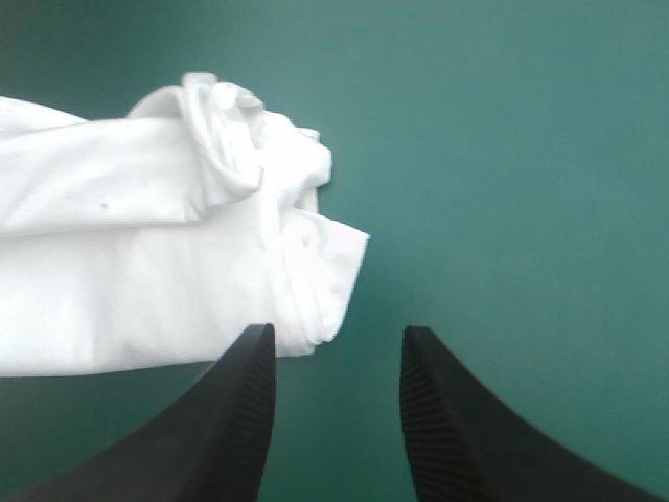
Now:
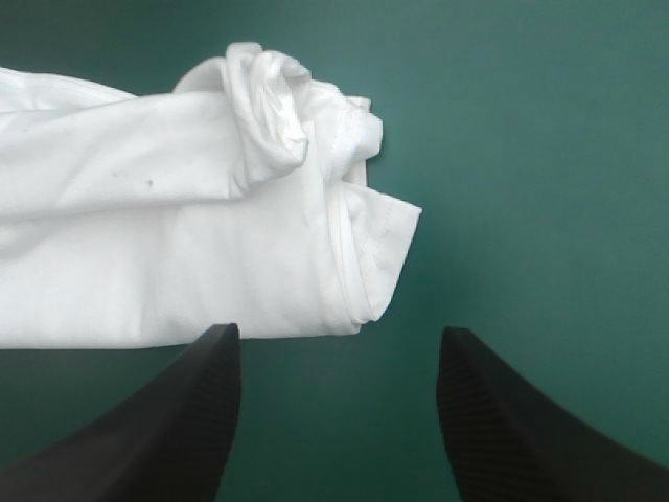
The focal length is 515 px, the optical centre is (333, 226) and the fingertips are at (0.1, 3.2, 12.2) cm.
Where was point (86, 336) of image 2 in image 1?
[34, 362]
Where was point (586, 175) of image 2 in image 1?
[511, 206]
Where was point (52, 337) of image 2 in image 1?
[1, 364]
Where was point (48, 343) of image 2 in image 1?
out of view
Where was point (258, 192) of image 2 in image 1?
[215, 216]
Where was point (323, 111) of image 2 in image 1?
[276, 140]
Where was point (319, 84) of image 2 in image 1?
[271, 114]
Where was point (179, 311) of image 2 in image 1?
[135, 335]
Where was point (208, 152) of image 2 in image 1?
[164, 176]
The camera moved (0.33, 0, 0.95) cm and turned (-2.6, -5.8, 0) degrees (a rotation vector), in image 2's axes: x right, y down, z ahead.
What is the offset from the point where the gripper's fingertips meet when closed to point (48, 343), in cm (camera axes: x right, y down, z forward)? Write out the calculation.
In image 1: out of view, so can't triangulate
Depth ~ 26.3 cm
Right of the camera ~ -14.4 cm
Down from the camera ~ 5.9 cm
Offset = (right, down, depth) - fingertips = (-14.4, 5.9, 26.3) - (0.1, 3.2, 12.2) = (-14.5, 2.7, 14.1) cm
Would the fingertips close on that exact spot? no
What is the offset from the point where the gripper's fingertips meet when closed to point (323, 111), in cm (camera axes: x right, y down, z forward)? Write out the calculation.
In image 1: (276, 140)
Lens distortion: small
Corrected for the turn = (276, 140) rotated by (2.6, 5.8, 0) degrees = (328, 116)
Disparity in x = 328 - 323 = 5 px, too small to triangulate
Depth ~ 22.9 cm
Right of the camera = (x - centre x) * depth / focal length = (323 - 333) * 22.9 / 515 = -0.4 cm
Down from the camera = (y - centre y) * depth / focal length = (111 - 226) * 22.9 / 515 = -5.1 cm
Offset = (right, down, depth) - fingertips = (-0.4, -5.1, 22.9) - (0.1, 3.2, 12.2) = (-0.5, -8.3, 10.7) cm
Would the fingertips close on that exact spot? no
